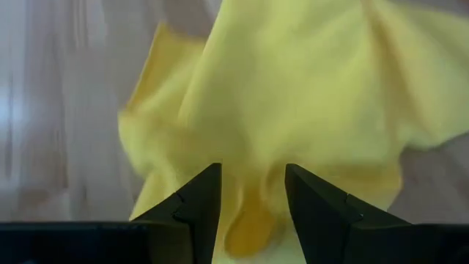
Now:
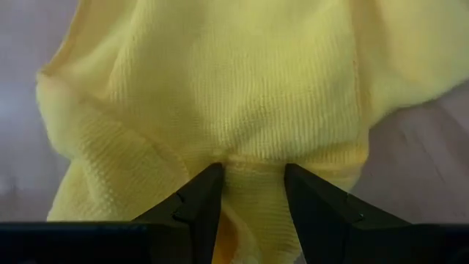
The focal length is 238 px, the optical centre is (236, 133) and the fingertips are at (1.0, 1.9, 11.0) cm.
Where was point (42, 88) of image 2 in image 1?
[123, 121]
